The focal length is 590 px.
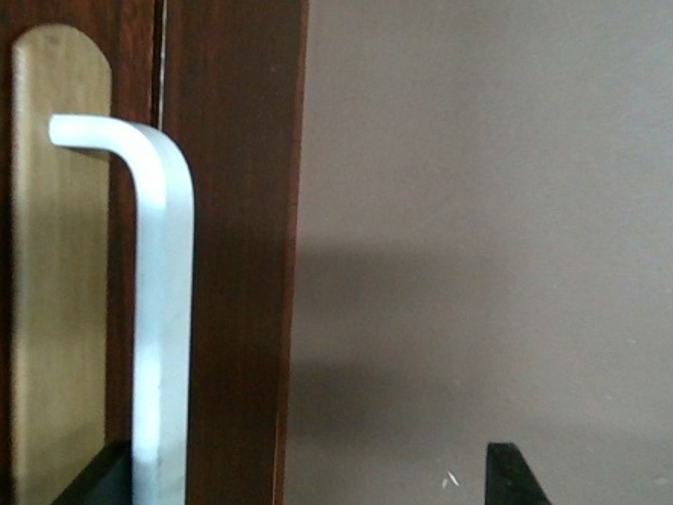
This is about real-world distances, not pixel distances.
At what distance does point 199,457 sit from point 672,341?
7.49 inches

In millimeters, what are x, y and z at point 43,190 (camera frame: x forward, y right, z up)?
(134, -66, 14)

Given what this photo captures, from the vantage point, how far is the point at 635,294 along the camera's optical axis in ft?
0.779

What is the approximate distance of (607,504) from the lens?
247 mm

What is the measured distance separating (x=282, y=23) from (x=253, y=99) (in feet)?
0.143

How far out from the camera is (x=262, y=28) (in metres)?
0.235

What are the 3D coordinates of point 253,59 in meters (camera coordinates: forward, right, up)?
(0.229, -0.032, 0.075)

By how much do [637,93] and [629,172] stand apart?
0.032 metres

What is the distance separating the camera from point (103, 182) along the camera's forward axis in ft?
0.494

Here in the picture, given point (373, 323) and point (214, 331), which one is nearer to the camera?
point (214, 331)

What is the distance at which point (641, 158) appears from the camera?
233 millimetres

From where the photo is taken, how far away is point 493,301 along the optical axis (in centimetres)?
25.8

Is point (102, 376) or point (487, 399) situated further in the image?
point (487, 399)

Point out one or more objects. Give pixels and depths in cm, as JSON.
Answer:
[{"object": "closed drawer", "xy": [58, 291], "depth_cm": 14.0}]

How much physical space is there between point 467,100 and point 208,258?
13.2 cm

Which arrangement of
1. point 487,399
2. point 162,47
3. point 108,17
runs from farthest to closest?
point 487,399 > point 162,47 > point 108,17

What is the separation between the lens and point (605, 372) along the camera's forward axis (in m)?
0.244

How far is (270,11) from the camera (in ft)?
0.786
